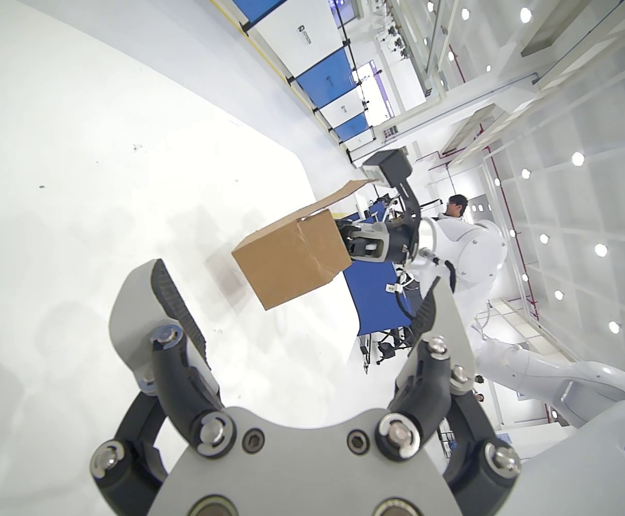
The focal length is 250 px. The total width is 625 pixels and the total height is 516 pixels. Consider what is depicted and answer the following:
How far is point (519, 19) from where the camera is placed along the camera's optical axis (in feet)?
12.181

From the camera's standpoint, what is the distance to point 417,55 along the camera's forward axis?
5.426 metres

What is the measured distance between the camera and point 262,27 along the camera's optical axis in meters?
3.080

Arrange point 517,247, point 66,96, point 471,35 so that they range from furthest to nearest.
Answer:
point 517,247 → point 471,35 → point 66,96

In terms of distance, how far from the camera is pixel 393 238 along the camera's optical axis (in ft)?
1.096

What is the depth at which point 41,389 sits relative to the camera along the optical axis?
0.129 metres

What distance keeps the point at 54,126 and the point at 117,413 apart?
23.6 cm

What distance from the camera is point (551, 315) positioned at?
577.3 cm

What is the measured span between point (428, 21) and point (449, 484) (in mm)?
7603

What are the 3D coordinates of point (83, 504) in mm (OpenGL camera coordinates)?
(-142, -152, -122)

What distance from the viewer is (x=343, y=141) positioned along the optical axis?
620.2 centimetres

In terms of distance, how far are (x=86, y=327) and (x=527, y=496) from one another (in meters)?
0.545

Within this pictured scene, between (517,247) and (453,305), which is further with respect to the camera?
(517,247)

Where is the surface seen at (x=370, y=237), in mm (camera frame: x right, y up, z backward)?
(76, 26, -326)

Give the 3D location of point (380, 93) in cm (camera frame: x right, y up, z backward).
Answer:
(156.2, 379.7, -575.6)

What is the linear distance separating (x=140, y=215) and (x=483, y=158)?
8169 millimetres

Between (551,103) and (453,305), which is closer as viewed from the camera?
(453,305)

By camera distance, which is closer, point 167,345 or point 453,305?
point 167,345

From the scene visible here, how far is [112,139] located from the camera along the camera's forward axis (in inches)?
9.23

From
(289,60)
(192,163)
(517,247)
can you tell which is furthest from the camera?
(517,247)

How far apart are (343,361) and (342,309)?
0.154m

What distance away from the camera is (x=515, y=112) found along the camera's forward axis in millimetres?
4638

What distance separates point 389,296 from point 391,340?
273.0cm
